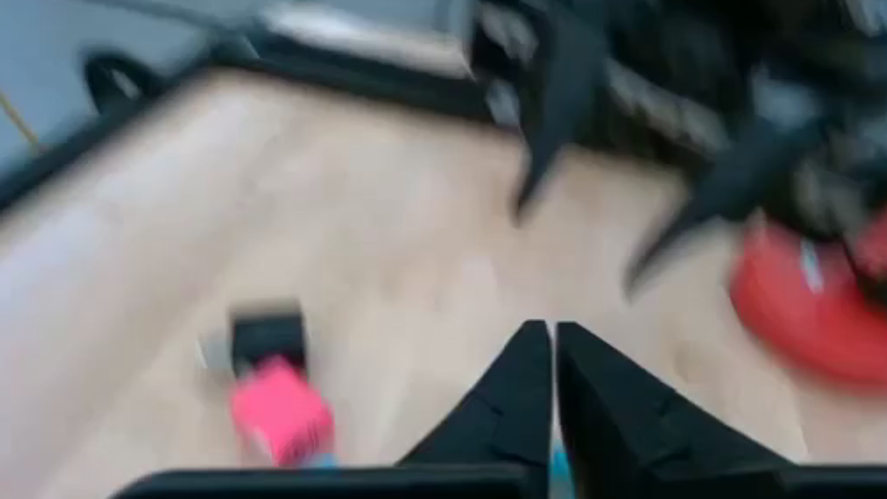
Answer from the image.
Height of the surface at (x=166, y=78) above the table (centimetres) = 1.9
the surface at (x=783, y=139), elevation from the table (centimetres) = 19.4
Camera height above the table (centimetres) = 28.3
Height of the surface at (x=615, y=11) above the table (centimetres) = 20.8
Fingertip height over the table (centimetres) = 19.7
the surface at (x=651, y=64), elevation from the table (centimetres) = 19.4
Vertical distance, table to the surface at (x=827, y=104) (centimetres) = 20.2
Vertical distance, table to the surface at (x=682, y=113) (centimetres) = 18.1
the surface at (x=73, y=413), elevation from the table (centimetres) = 0.0
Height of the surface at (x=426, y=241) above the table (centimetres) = 0.0
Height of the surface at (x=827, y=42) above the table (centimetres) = 21.8
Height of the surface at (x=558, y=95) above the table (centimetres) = 19.0
